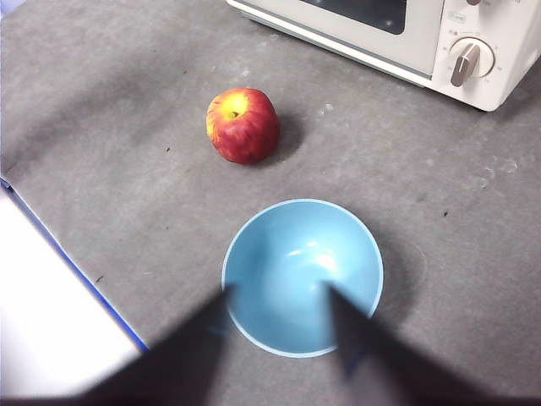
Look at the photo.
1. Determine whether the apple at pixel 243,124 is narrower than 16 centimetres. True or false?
True.
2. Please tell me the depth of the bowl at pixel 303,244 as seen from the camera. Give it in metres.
0.339 metres.
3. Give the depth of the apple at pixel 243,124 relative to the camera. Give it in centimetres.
35.5 centimetres.
